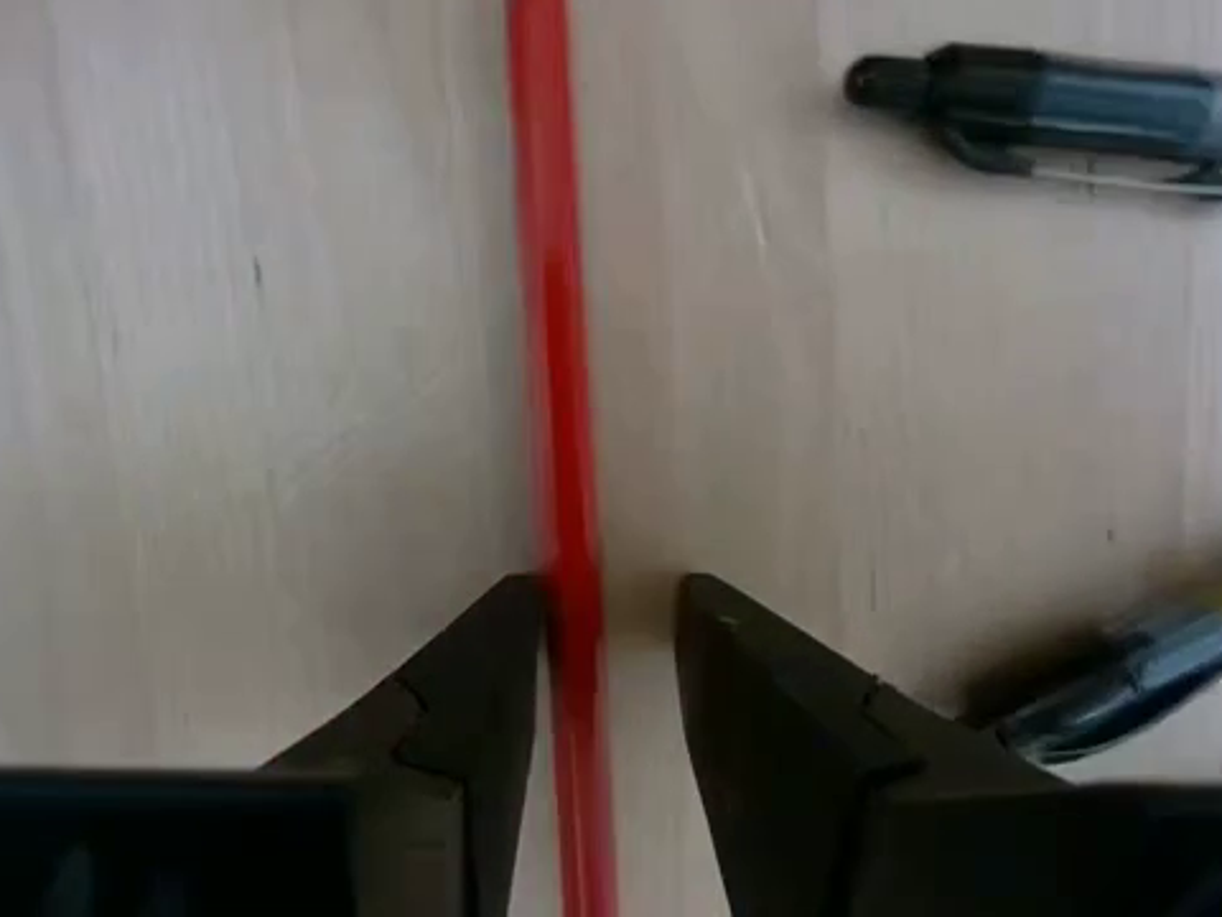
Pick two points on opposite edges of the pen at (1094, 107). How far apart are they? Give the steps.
Physical size ≈ 1.4 cm
Edge pixels: (1086, 182), (1100, 63)
Size in the image = √((1100 - 1086)² + (182 - 63)²) = 120 px
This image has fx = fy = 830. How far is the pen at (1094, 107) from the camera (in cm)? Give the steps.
Depth = focal length · physical size / size in the image = 830 · 1.4 / 120 = 9.7 cm
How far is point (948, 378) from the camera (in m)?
0.10
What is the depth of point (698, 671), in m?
0.09
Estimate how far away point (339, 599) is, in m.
0.11
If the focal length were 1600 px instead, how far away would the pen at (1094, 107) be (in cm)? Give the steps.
Depth = focal length · physical size / size in the image = 1600 · 1.4 / 120 = 18.7 cm
